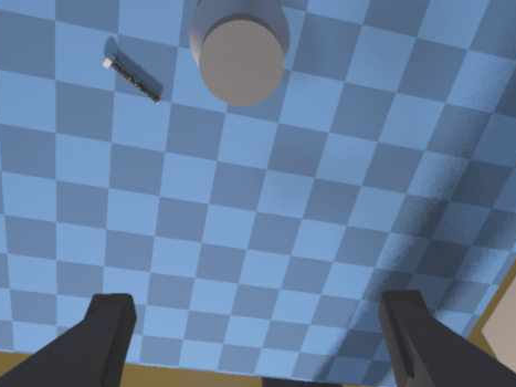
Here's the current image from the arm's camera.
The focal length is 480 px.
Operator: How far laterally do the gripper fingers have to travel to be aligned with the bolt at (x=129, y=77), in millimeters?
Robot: From here, 76 mm left.
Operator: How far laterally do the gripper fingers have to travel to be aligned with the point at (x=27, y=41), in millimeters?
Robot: From here, 132 mm left.
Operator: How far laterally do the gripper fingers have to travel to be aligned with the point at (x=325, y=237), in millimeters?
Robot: From here, 51 mm right.
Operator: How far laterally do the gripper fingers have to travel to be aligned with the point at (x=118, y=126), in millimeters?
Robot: From here, 89 mm left.
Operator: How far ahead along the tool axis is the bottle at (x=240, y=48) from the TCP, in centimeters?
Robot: Something like 8.8 cm.
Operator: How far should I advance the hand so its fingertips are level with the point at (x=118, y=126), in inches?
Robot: Approx. 8.2 in.
